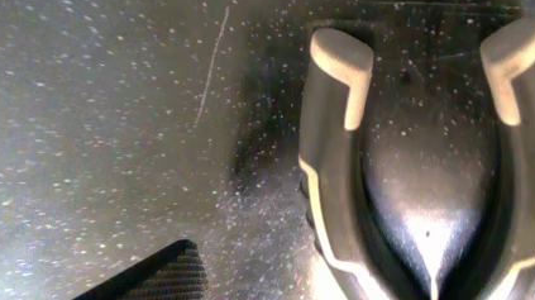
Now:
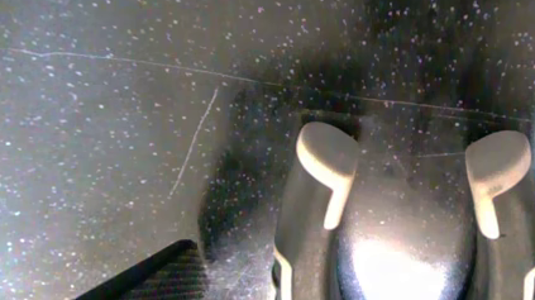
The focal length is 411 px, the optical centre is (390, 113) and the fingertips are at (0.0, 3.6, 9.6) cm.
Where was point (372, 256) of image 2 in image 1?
[397, 170]
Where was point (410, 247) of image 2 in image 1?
[434, 157]
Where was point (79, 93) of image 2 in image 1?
[97, 25]
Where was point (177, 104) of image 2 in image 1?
[191, 28]
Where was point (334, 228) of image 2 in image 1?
[355, 130]
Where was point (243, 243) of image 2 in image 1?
[271, 167]
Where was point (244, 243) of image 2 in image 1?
[272, 167]
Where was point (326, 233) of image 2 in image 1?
[348, 135]
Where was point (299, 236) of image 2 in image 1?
[321, 140]
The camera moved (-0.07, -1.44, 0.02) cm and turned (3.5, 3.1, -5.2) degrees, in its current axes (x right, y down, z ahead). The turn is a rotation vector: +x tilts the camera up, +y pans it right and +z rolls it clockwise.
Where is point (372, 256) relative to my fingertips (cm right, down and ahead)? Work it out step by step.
In image 1: (397, 170)
Lens distortion: small
With the camera's turn undone = (397, 170) rotated by (-3.5, -3.1, 5.2) degrees = (368, 195)
Parallax in y = 195 − 256 = -61 px
Pixels from centre = 195 − 113 = 82 px
Depth = (focal length × move down − pixels from centre × move ahead) ÷ parallax = (411 × (-1.44) − 82 × 0.02) ÷ (-61) = (-591.84 − 1.64) ÷ (-61) = -593.48 ÷ (-61) = 9.7 cm
Right of the camera = (x − centre x) × depth ÷ focal length = (372 − 390) × 9.7 ÷ 411 = -0.4 cm
Down from the camera = (y − centre y) × depth ÷ focal length = (256 − 113) × 9.7 ÷ 411 = 3.4 cm
From the fingertips = (right, down, depth) − fingertips = (-0.4, 3.4, 9.7) − (0.0, 3.6, 9.6) = (-0.4, -0.2, 0.1) cm
Between the fingers? yes
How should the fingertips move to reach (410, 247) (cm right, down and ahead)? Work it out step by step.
In image 1: (434, 157)
Lens distortion: small
With the camera's turn undone = (434, 157) rotated by (-3.5, -3.1, 5.2) degrees = (407, 185)
Parallax in y = 185 − 247 = -62 px
Pixels from centre = 185 − 113 = 72 px
Depth = (focal length × move down − pixels from centre × move ahead) ÷ parallax = (411 × (-1.44) − 72 × 0.02) ÷ (-62) = (-591.84 − 1.44) ÷ (-62) = -593.28 ÷ (-62) = 9.6 cm
Right of the camera = (x − centre x) × depth ÷ focal length = (410 − 390) × 9.6 ÷ 411 = 0.5 cm
Down from the camera = (y − centre y) × depth ÷ focal length = (247 − 113) × 9.6 ÷ 411 = 3.1 cm
From the fingertips = (right, down, depth) − fingertips = (0.5, 3.1, 9.6) − (0.0, 3.6, 9.6) = (0.5, -0.5, 0.0) cm
Between the fingers? yes
